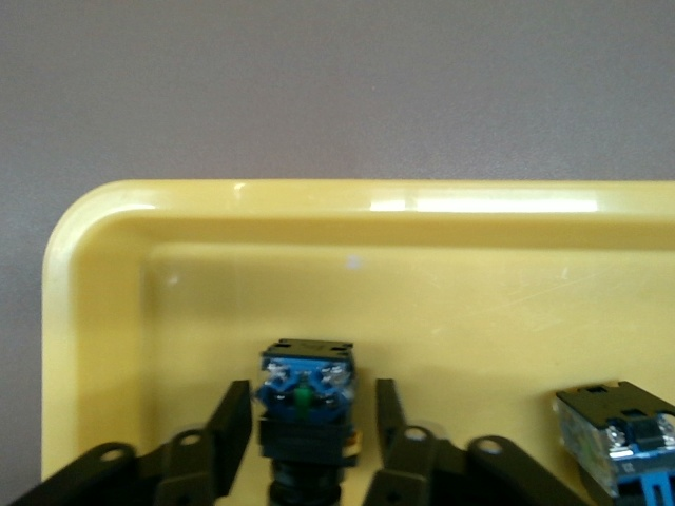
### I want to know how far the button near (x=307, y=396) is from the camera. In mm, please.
I'd say 143 mm.

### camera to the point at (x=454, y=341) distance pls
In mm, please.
About 173 mm from the camera.

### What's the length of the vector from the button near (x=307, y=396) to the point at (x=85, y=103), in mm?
163 mm or so.

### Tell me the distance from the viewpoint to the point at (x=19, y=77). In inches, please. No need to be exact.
Around 7 in.

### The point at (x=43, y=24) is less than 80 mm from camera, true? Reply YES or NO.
NO

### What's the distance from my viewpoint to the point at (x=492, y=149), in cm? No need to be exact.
It's 17 cm away.

